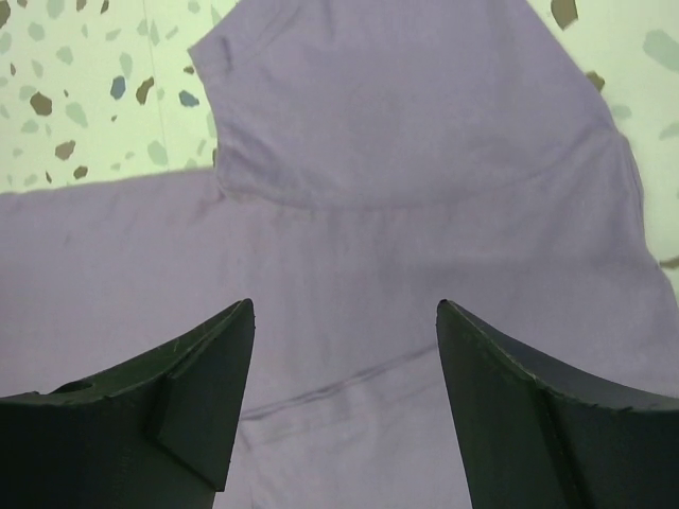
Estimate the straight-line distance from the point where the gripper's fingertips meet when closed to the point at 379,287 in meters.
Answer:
0.103

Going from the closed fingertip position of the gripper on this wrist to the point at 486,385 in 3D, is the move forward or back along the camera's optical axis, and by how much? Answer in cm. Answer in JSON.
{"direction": "back", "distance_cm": 5.3}

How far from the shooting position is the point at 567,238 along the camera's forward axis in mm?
218

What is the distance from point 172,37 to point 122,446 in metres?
0.277

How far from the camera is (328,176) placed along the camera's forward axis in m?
0.249

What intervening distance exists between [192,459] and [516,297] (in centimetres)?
18.9

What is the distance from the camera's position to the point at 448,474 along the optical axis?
253 millimetres

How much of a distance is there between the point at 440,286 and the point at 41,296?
31.0 centimetres

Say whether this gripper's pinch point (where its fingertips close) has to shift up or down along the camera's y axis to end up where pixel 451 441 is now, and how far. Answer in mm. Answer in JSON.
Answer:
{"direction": "down", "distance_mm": 91}

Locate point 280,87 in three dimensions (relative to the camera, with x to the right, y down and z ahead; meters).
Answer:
(-0.041, -0.104, 0.250)

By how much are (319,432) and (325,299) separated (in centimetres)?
8.9

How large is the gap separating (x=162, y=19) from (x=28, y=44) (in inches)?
4.57

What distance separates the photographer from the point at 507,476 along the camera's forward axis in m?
0.084

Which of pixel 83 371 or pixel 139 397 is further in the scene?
pixel 83 371

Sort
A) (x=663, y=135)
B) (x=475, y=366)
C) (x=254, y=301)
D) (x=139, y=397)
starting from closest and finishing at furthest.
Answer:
(x=139, y=397) → (x=475, y=366) → (x=663, y=135) → (x=254, y=301)

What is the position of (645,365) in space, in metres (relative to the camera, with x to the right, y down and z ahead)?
(0.156, 0.055, 0.216)

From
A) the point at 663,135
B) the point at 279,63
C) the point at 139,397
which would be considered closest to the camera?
the point at 139,397

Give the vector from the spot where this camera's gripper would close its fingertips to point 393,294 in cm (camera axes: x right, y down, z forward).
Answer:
(2.8, 0.2, 9.9)

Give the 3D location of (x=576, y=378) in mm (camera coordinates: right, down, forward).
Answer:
(44, 23, 80)

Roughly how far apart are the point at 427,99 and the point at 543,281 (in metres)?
0.118

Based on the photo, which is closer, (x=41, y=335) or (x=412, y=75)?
(x=412, y=75)

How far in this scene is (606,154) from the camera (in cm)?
20.8

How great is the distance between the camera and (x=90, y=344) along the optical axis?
320mm

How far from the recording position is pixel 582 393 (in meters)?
0.068

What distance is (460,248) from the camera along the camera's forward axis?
234mm

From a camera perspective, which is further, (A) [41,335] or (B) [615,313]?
(A) [41,335]

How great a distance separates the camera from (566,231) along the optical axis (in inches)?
8.57
